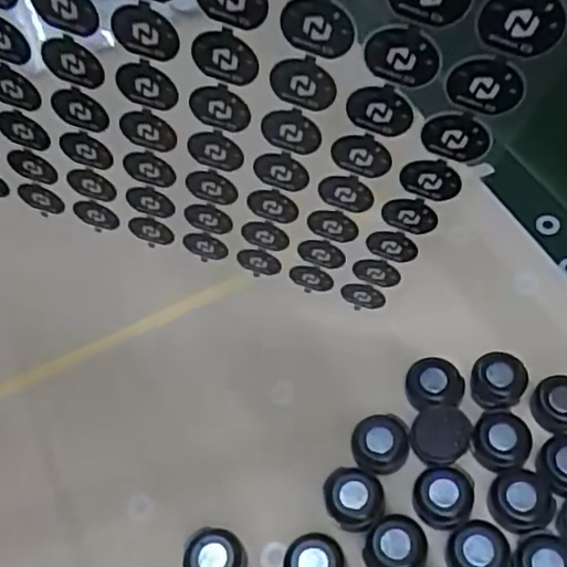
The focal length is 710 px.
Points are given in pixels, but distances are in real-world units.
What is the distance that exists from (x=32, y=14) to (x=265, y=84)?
3.41 inches

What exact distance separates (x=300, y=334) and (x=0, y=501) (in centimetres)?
18.1

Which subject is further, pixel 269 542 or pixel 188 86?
pixel 269 542

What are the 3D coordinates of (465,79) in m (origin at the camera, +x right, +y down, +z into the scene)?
(0.059, -0.067, 0.229)

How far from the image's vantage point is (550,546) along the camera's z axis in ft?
1.05

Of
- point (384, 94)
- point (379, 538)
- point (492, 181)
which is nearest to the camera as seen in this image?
point (384, 94)

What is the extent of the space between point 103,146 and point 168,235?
68 mm

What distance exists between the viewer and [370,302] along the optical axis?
1.243 feet

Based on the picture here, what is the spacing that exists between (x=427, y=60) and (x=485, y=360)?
0.20 m

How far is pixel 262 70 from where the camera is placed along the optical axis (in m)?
0.25

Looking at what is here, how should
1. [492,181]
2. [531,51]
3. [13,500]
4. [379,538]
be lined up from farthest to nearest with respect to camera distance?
[492,181], [13,500], [379,538], [531,51]

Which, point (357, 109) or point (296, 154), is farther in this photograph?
point (296, 154)

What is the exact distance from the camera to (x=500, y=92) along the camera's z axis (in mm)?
230

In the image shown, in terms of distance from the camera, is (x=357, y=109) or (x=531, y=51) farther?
(x=357, y=109)

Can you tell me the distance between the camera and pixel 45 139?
32.5cm

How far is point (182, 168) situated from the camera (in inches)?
12.52

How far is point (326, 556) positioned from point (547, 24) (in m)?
0.24

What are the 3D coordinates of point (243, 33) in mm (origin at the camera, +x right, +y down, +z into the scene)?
(-13, -84, 241)

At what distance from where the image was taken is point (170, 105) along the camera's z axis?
0.932 ft

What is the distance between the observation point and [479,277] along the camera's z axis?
1.379 feet

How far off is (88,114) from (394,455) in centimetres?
21.4

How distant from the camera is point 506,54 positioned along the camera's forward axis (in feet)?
0.71

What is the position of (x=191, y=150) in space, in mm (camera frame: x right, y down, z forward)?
(-39, -56, 305)
